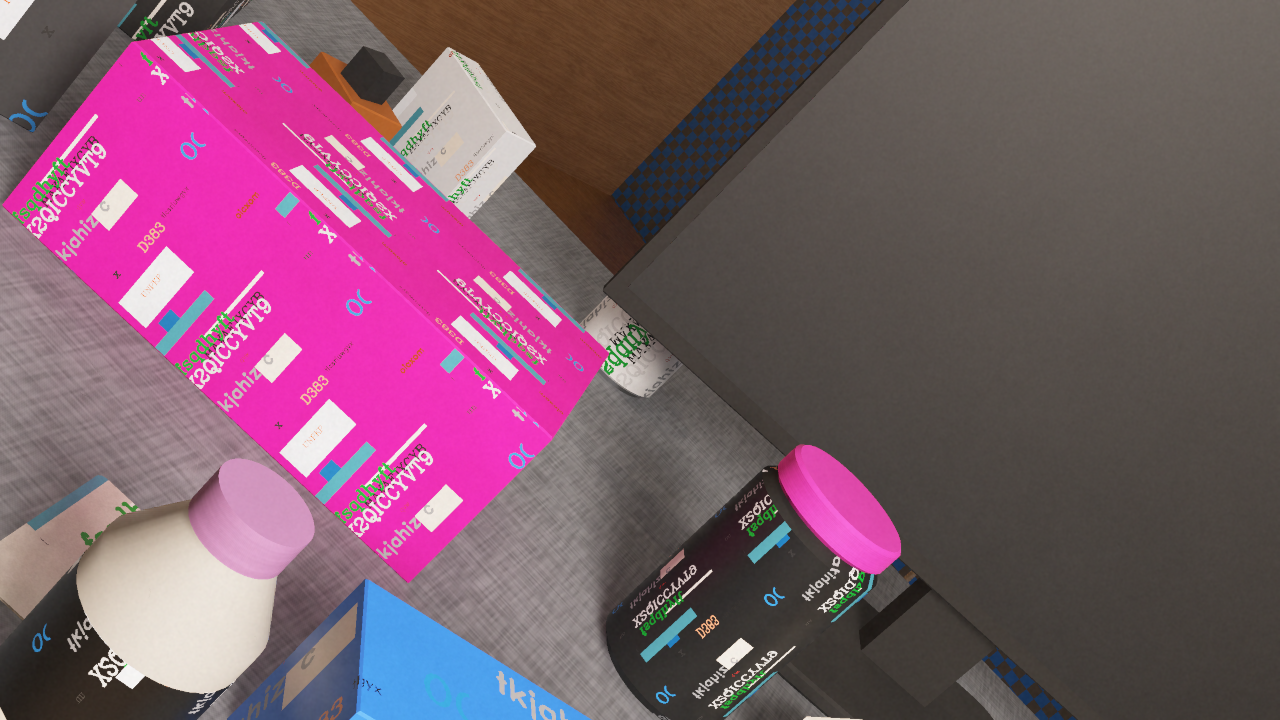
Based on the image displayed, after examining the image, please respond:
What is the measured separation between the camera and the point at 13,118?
707 millimetres

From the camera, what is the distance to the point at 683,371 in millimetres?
1154

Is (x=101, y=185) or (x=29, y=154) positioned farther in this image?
(x=29, y=154)

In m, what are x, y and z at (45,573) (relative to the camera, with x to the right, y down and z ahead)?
(-0.189, 0.068, 0.511)

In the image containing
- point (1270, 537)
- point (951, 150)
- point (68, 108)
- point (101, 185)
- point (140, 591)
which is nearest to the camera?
point (140, 591)

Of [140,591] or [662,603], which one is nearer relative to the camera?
[140,591]

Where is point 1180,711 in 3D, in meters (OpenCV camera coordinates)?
(0.322, 0.209, 0.957)

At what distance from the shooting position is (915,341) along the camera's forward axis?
0.89 meters

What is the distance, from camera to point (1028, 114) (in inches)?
33.35

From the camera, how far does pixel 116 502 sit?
56.4 cm

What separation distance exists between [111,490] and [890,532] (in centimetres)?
34.7

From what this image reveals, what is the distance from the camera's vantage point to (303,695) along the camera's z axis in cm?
48.5

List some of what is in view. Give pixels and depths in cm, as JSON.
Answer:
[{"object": "block", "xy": [372, 75], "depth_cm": 95.8}, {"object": "jar", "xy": [751, 588], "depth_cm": 71.2}]

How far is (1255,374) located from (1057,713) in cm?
292.9

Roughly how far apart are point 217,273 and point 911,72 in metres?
0.39

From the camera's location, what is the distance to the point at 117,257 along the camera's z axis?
64.9 centimetres

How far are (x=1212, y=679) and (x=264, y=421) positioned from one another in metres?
0.59

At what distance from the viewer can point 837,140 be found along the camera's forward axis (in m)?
0.86
